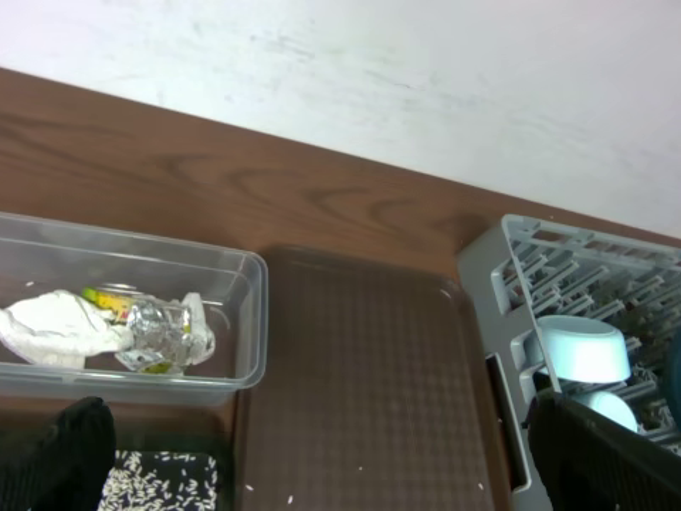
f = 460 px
Tell me the distance from the camera to pixel (414, 484).
a: 0.48 meters
b: 0.91 meters
c: 0.25 meters
d: 1.73 meters
a
how much behind pixel (609, 462) is pixel (426, 439)
a: 0.21 meters
b: 0.89 meters
c: 1.84 meters
d: 0.44 meters
d
How far away does pixel (20, 54) sit from the point where this was shot?
a: 0.28 meters
b: 0.56 meters
c: 2.27 meters
d: 1.12 meters
b
Checking: how far is pixel (609, 462) from pixel (20, 54)?
a: 0.17 meters
b: 0.35 meters
c: 0.72 meters
c
Q: distance between pixel (434, 40) and pixel (426, 439)?
a: 0.24 meters
b: 0.47 meters
c: 0.93 meters
d: 0.12 meters
b
Estimate how far from the lens pixel (545, 452) is.
a: 0.09 meters
b: 0.03 meters
c: 0.05 meters
d: 0.02 meters
a
How much is the distance from pixel (280, 348) to pixel (545, 452)?
a: 0.81 meters
b: 0.22 meters
c: 1.54 meters
d: 0.43 meters
d
Quick one: depth of pixel (434, 40)?
a: 0.57 meters
b: 0.95 meters
c: 1.57 meters
a
